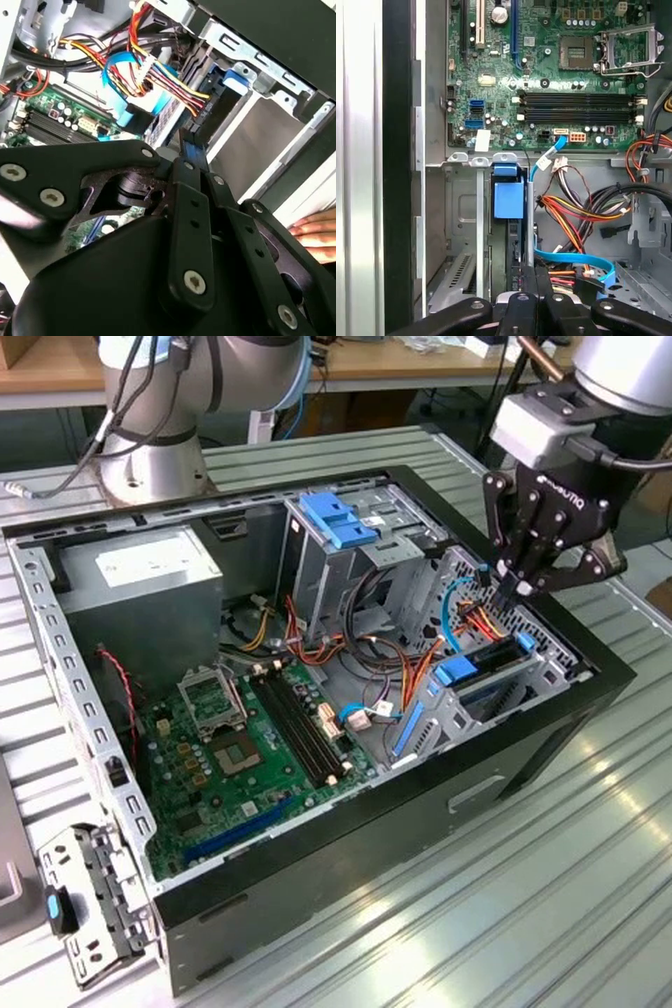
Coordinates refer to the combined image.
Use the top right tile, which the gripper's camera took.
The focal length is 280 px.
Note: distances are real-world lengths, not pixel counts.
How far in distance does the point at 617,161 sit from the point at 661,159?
0.062 m

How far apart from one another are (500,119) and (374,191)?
0.191m

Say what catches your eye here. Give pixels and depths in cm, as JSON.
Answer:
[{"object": "disk", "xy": [508, 195], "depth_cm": 20.4}]

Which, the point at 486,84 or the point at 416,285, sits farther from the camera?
the point at 486,84

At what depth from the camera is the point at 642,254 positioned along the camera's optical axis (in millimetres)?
339

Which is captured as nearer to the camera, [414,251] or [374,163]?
[414,251]

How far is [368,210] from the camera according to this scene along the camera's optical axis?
370 millimetres

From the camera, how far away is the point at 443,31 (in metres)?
0.335

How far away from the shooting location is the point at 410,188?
0.628ft

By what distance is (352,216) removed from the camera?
0.371m

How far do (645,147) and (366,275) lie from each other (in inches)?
15.54

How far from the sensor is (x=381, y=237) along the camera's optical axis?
371mm

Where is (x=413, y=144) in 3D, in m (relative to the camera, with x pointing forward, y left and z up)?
(0.195, 0.063, 0.016)

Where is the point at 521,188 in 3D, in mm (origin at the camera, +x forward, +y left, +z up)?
(204, -13, -15)

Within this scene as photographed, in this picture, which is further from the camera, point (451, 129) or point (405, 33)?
point (451, 129)

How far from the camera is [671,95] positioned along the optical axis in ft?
1.039

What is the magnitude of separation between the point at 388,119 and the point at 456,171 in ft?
0.579

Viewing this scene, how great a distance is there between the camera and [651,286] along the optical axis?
0.961 feet
